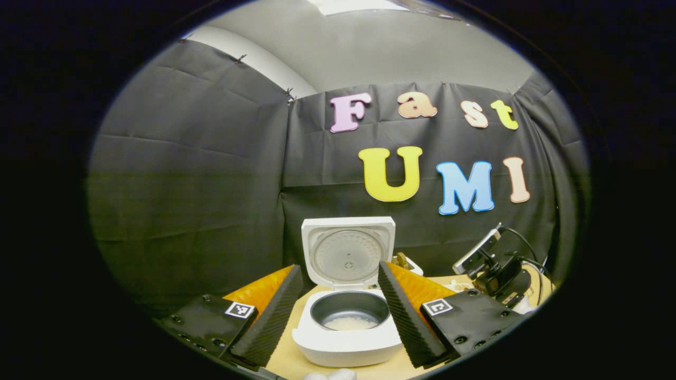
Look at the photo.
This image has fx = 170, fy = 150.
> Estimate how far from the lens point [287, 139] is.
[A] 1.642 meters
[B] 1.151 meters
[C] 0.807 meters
[B]
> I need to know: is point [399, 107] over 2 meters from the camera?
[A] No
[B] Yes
[A]
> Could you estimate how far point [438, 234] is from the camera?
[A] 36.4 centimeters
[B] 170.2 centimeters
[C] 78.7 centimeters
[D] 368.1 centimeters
[C]
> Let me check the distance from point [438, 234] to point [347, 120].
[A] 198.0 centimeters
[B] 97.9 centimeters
[B]
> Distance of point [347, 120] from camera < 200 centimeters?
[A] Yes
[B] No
[A]
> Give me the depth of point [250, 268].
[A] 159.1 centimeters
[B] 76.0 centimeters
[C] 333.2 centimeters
[B]
